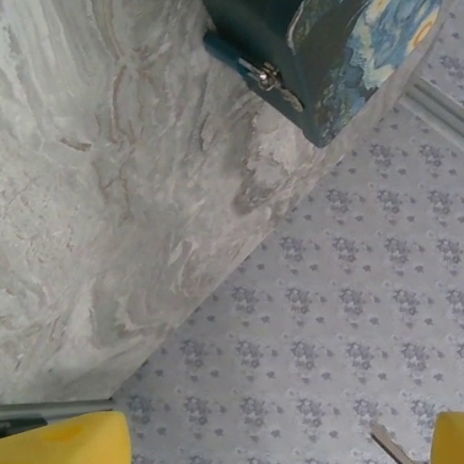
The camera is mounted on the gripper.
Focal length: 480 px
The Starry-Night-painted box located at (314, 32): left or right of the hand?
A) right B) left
A)
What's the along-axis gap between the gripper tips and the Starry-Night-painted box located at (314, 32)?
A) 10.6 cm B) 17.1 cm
B)
